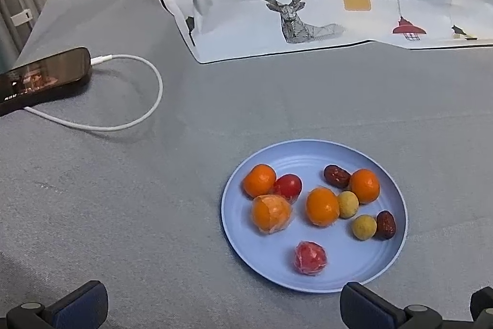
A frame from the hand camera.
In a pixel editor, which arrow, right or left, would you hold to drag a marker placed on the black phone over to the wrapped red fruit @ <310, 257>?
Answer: right
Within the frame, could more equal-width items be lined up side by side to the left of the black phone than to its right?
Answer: no
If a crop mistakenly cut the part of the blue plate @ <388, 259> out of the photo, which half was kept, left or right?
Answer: left
